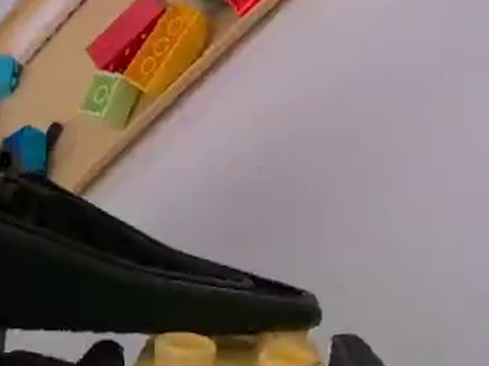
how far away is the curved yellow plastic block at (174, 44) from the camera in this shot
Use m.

Around 0.394 meters

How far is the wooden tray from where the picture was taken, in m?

Around 0.502 meters

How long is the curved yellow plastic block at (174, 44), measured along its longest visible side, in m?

Around 0.064 meters

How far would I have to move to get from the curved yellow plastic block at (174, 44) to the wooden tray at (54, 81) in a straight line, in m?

Around 0.157 meters

